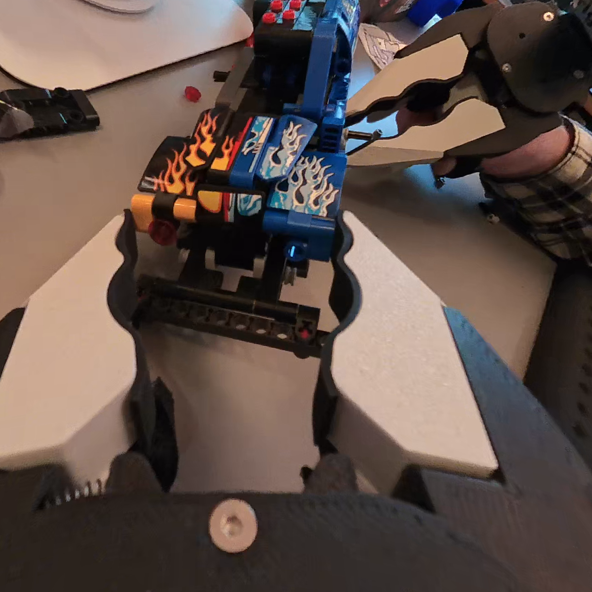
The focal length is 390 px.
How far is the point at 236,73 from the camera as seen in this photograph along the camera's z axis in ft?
0.481

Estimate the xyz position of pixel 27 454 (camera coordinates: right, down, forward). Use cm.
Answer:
(-4.2, 2.5, 5.8)

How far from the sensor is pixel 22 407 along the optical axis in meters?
0.063

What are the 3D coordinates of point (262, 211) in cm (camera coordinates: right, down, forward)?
(-1.2, -2.8, 12.5)

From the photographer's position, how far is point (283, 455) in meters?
0.180

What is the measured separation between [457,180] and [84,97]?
1.161 ft

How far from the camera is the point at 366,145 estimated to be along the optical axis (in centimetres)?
24.2

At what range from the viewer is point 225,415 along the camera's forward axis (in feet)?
0.558

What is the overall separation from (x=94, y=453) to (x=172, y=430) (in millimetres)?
93

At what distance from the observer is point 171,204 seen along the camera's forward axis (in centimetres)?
12.2

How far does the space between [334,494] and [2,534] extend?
4.4 centimetres

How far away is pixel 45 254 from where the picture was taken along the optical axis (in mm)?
148

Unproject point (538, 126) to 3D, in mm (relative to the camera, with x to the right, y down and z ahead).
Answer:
(144, -105, 254)

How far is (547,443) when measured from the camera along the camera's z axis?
7.3 cm

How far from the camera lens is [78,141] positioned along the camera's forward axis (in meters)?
0.177
